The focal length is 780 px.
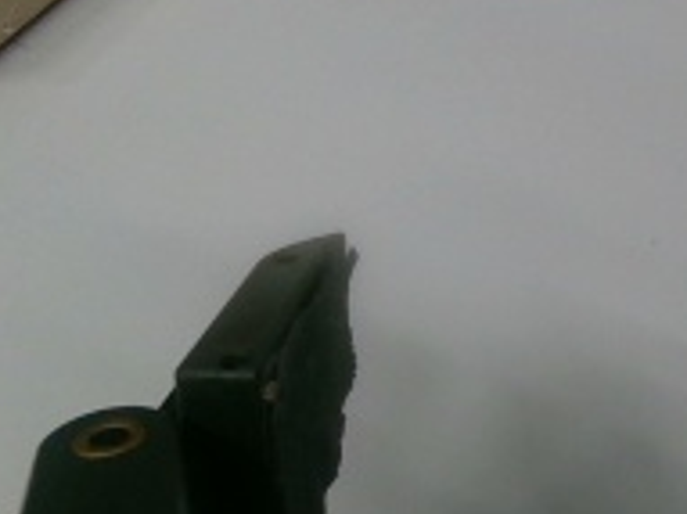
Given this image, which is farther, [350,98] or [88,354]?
[350,98]

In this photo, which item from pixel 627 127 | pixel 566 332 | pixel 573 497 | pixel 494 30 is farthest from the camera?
pixel 494 30

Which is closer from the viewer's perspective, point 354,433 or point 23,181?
point 354,433

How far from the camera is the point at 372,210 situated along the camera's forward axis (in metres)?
0.182

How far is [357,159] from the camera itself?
19.2 cm

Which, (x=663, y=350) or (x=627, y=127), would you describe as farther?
(x=627, y=127)

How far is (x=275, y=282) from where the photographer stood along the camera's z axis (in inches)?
3.48

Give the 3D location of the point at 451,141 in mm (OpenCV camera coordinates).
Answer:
(27, -29, 193)

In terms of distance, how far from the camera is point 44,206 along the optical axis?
0.191m

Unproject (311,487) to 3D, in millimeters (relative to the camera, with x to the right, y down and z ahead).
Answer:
(-3, 24, 81)

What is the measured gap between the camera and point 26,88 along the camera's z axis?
0.708 ft

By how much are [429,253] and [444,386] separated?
0.033 m

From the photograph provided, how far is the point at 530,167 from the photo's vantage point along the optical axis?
0.612 feet

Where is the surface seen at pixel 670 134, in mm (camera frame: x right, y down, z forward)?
(83, -31, 189)

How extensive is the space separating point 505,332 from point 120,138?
107 millimetres

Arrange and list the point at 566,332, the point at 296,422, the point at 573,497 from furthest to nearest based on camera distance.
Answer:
the point at 566,332 > the point at 573,497 > the point at 296,422

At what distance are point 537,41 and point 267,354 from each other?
0.552 ft

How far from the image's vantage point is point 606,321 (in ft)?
0.522

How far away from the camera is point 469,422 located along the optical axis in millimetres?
149

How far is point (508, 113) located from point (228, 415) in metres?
0.147

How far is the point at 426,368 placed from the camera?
15.7 centimetres

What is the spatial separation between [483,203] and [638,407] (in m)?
0.060

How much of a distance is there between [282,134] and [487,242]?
2.36 inches
